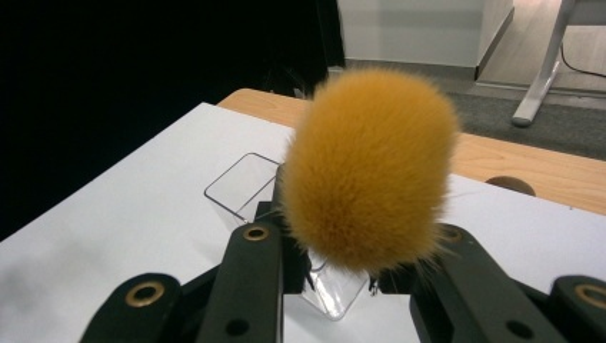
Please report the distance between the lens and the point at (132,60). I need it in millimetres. 881
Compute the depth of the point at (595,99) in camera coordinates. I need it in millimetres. 1347
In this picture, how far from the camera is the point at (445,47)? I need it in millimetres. 1657
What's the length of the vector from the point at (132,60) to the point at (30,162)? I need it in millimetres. 366
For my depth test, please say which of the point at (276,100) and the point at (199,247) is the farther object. point at (276,100)
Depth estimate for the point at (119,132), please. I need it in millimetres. 896
